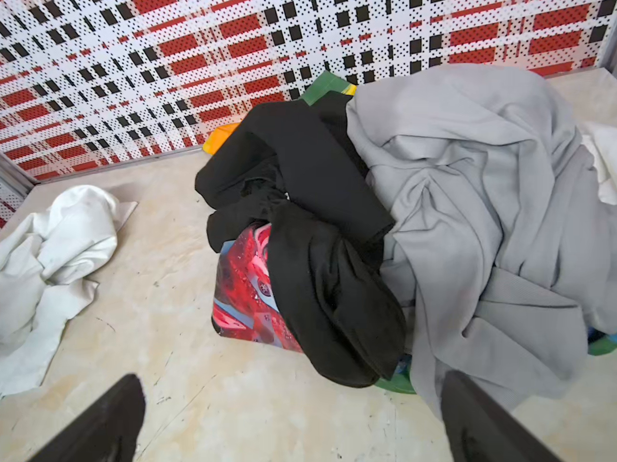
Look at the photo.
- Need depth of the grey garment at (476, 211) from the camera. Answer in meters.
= 0.258
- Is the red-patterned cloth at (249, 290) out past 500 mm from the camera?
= No
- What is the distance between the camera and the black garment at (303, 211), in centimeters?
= 29.0
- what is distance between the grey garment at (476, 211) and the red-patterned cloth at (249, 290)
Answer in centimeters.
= 20.7
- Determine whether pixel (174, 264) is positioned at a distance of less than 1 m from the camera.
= Yes
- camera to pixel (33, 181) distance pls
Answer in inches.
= 30.2
